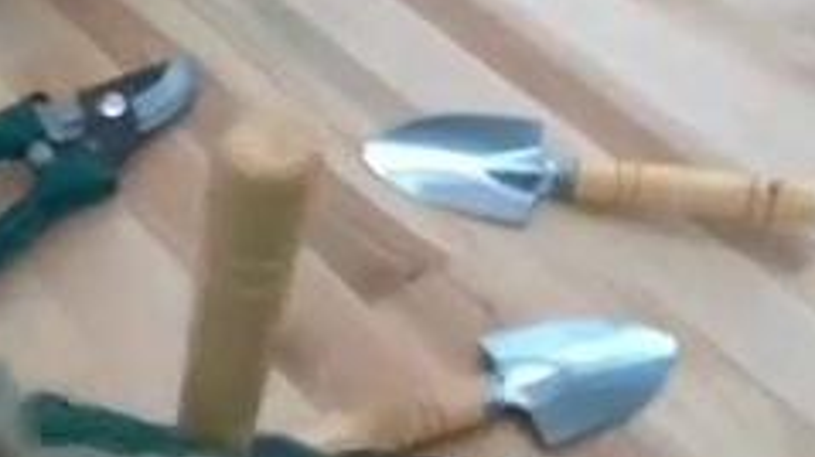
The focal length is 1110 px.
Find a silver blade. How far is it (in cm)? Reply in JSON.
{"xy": [472, 165], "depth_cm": 43.2}
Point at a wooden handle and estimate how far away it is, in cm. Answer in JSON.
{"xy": [622, 185], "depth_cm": 42.0}
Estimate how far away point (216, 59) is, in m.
0.477
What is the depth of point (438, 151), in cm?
43.8
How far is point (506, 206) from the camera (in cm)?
42.4
